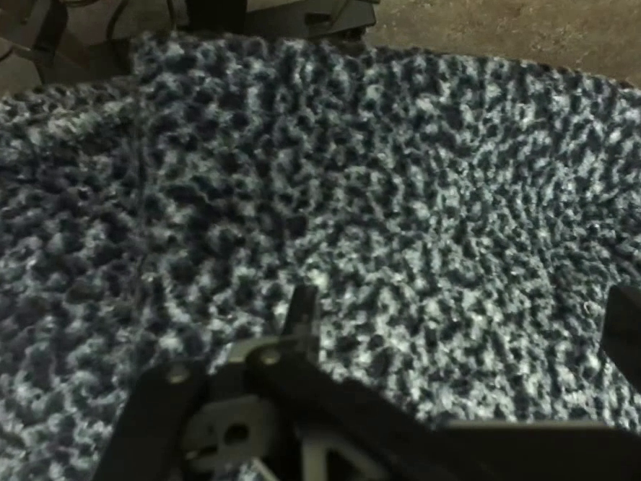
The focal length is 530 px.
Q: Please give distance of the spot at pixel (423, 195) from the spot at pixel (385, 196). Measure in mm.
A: Estimated: 21 mm.
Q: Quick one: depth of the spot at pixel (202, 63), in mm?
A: It's roughly 236 mm from the lens.
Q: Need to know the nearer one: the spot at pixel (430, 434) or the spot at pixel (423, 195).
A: The spot at pixel (430, 434).
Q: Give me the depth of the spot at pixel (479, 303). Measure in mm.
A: Its depth is about 238 mm.
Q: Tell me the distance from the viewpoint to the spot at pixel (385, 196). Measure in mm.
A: I'd estimate 238 mm.
